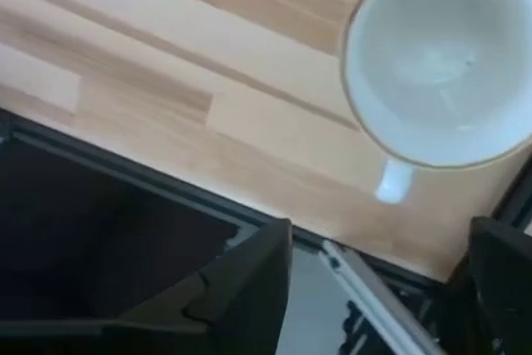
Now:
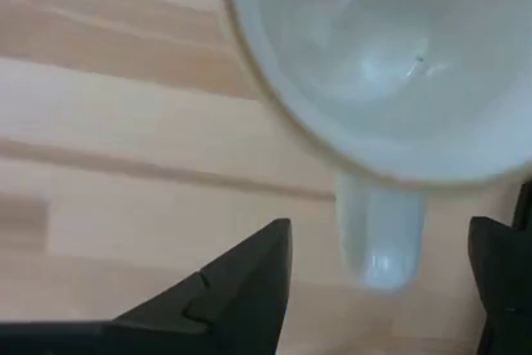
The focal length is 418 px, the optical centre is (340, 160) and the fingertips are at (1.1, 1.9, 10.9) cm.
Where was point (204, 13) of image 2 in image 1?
[338, 2]
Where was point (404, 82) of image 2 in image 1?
[450, 77]
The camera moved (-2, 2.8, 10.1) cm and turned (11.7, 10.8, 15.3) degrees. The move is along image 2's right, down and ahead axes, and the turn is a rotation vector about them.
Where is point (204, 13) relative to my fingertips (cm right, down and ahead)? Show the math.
Match in image 1: (338, 2)
Lens distortion: small
Corrected for the turn = (338, 2) rotated by (-11.7, -10.8, -15.3) degrees = (231, 106)
Shift in y = 106 - 13 = 93 px
Pixels from centre = 106 - 160 = -54 px
Depth = (focal length × move down - pixels from centre × move ahead) / shift = (418 × 2.8 - (-54) × 10.1) / 93 = (1170.4 - (-545.4)) / 93 = 1715.8 / 93 = 18.4 cm
Right of the camera = (x - centre x) × depth / focal length = (204 - 340) × 18.4 / 418 = -6.0 cm
Down from the camera = (y - centre y) × depth / focal length = (13 - 160) × 18.4 / 418 = -6.5 cm
Offset = (right, down, depth) - fingertips = (-6.0, -6.5, 18.4) - (1.1, 1.9, 10.9) = (-7.1, -8.4, 7.5) cm
Between the fingers? no
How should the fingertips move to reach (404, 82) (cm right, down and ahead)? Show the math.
Match in image 1: (450, 77)
Lens distortion: small
Corrected for the turn = (450, 77) rotated by (-11.7, -10.8, -15.3) degrees = (355, 149)
Shift in y = 149 - 82 = 67 px
Pixels from centre = 149 - 160 = -11 px
Depth = (focal length × move down - pixels from centre × move ahead) / shift = (418 × 2.8 - (-11) × 10.1) / 67 = (1170.4 - (-111.1)) / 67 = 1281.5 / 67 = 19.1 cm
Right of the camera = (x - centre x) × depth / focal length = (404 - 340) × 19.1 / 418 = 2.9 cm
Down from the camera = (y - centre y) × depth / focal length = (82 - 160) × 19.1 / 418 = -3.6 cm
Offset = (right, down, depth) - fingertips = (2.9, -3.6, 19.1) - (1.1, 1.9, 10.9) = (1.8, -5.5, 8.2) cm
Between the fingers? no
